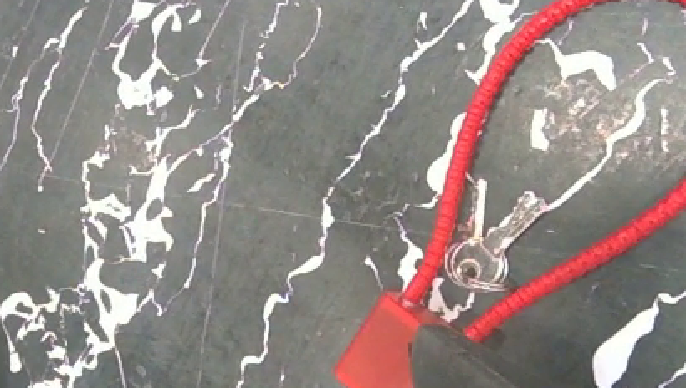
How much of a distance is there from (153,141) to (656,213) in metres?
0.164

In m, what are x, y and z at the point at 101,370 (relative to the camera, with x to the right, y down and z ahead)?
(-0.096, 0.070, 0.273)

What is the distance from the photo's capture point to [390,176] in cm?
23.3

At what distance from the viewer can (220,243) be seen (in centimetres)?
25.4

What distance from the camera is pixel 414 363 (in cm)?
14.4

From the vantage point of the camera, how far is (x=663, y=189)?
20.7cm

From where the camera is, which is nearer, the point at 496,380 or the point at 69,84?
the point at 496,380

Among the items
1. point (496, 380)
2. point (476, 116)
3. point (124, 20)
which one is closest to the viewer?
point (496, 380)

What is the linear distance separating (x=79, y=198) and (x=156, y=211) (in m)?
0.038

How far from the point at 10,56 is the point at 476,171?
197 millimetres

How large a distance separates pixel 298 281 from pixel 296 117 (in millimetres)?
54

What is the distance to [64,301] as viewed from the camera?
0.280 m

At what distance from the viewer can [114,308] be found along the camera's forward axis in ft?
0.888

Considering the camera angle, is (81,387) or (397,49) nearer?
(397,49)

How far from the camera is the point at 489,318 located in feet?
0.691

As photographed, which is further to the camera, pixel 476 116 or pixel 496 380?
pixel 476 116

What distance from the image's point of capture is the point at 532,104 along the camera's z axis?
0.218 metres

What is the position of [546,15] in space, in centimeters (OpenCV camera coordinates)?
(5.4, -4.8, 21.2)

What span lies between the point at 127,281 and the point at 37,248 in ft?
0.159

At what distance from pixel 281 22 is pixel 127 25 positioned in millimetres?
64

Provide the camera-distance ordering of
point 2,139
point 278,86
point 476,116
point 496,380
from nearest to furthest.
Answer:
point 496,380 < point 476,116 < point 278,86 < point 2,139

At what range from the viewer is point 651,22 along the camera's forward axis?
0.208 meters

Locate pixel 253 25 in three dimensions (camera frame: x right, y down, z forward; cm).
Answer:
(-3.1, -5.7, 25.0)
